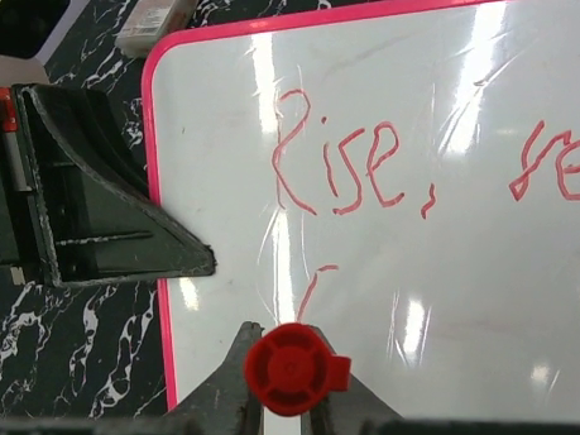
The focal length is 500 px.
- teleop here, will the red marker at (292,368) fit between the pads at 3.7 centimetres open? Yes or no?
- yes
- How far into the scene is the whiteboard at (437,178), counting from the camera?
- 20.8 centimetres
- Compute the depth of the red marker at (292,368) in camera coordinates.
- 8.7 centimetres
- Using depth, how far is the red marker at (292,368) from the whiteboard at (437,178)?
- 14.7 centimetres
